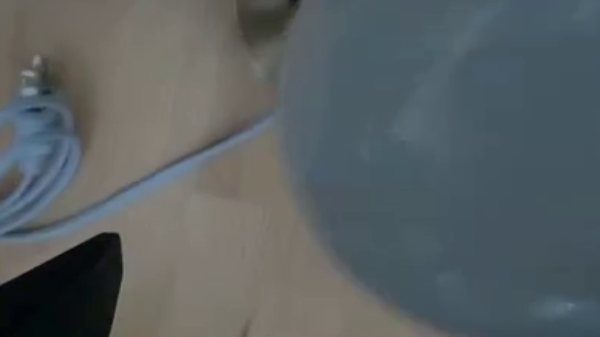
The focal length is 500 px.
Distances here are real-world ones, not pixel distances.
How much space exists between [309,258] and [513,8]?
202 millimetres

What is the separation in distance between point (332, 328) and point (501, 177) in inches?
8.68

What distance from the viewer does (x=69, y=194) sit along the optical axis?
22.8cm

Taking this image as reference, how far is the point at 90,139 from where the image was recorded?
213 mm

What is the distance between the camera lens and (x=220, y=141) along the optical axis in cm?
21.5

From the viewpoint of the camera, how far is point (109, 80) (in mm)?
201

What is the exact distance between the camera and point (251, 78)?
20.2cm

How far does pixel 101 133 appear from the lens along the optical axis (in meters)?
0.212

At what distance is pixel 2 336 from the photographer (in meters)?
0.059

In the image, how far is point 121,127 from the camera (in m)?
0.211

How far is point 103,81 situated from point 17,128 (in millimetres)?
47

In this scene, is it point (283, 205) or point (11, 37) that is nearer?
point (11, 37)

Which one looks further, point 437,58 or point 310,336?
point 310,336

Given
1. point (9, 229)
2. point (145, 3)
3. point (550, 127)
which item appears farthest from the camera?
point (9, 229)

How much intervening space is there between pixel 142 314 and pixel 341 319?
10.5cm

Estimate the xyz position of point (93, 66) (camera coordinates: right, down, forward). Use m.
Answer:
(-0.085, -0.043, 0.198)

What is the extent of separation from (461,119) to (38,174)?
210mm

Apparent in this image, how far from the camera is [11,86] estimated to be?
20.0 cm

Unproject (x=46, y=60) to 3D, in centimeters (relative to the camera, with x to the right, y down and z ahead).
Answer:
(-10.5, -4.5, 19.5)

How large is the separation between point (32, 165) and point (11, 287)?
0.531 ft

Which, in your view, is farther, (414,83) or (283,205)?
(283,205)

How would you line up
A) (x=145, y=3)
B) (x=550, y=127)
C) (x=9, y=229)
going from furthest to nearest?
1. (x=9, y=229)
2. (x=145, y=3)
3. (x=550, y=127)

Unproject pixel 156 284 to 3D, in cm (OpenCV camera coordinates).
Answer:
(-7.5, 6.0, 25.2)
